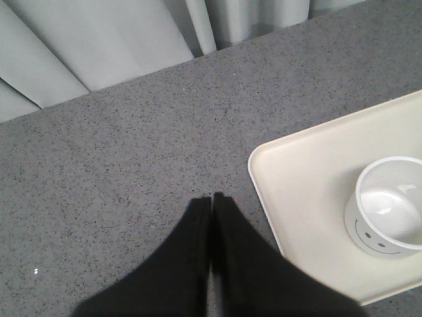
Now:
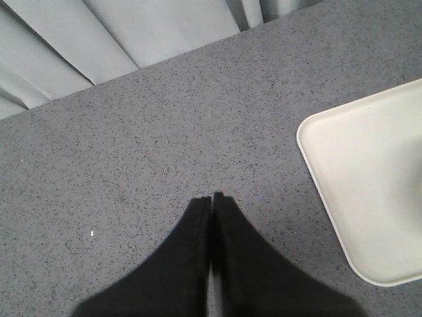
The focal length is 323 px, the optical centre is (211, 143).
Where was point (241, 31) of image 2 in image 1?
[195, 57]
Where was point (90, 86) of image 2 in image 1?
[36, 109]
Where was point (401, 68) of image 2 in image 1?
[343, 99]
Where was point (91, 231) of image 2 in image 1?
[35, 269]
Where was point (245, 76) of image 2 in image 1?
[199, 103]
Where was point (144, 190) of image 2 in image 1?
[94, 222]
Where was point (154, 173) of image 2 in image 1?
[104, 204]
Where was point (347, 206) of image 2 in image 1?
[295, 235]
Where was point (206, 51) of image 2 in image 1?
[160, 76]
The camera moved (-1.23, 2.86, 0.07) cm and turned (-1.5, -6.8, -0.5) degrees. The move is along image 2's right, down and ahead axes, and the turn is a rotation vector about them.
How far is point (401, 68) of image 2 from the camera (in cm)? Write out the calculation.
Same point in image 1: (343, 99)
Lens distortion: small
Without the rotation = (343, 99) rotated by (1.5, 6.8, 0.5) degrees = (391, 89)
Disparity in y = 89 - 68 = 21 px
Pixels from centre = 89 - 143 = -54 px
Depth = (focal length * move down - pixels from centre * move ahead) / disparity = (323 * 2.86 - (-54) * 0.07) / 21 = (923.78 - (-3.78)) / 21 = 927.56 / 21 = 44.2 cm
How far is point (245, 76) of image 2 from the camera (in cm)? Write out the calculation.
Same point in image 1: (199, 103)
Lens distortion: small
Without the rotation = (199, 103) rotated by (1.5, 6.8, 0.5) degrees = (238, 94)
Disparity in y = 94 - 76 = 18 px
Pixels from centre = 94 - 143 = -49 px
Depth = (focal length * move down - pixels from centre * move ahead) / disparity = (323 * 2.86 - (-49) * 0.07) / 18 = (923.78 - (-3.43)) / 18 = 927.21 / 18 = 51.5 cm
